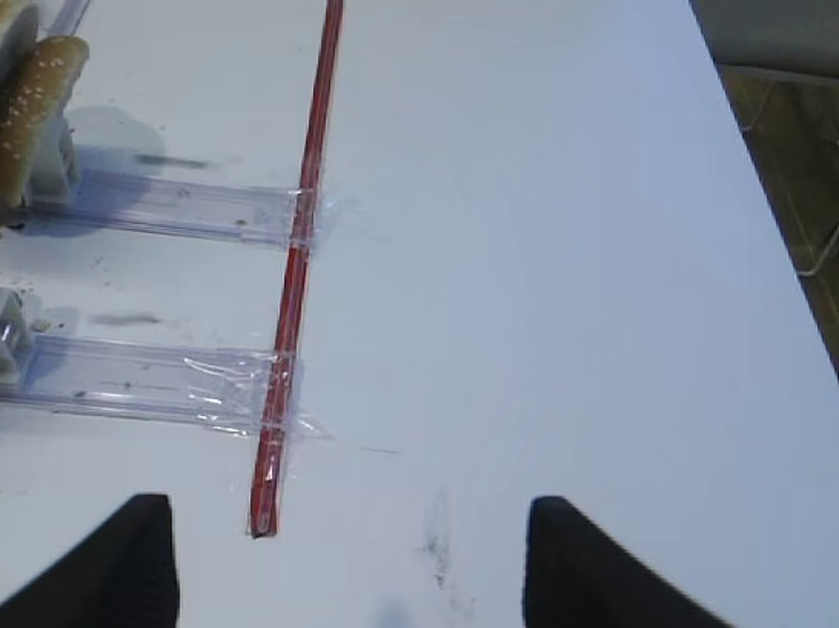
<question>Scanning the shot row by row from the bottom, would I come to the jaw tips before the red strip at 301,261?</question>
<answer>yes</answer>
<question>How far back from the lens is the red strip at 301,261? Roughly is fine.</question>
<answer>36 centimeters</answer>
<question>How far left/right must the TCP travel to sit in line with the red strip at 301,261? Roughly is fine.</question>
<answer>left 2 centimeters</answer>
